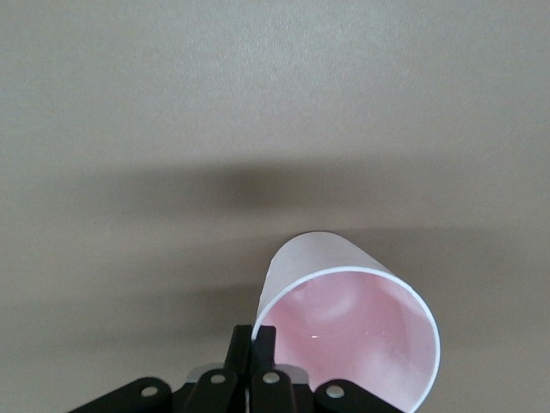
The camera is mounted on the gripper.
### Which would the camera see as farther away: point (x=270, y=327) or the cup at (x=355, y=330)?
The cup at (x=355, y=330)

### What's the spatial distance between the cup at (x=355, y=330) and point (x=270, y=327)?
7.2 cm

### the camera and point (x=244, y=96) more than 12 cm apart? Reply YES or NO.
YES

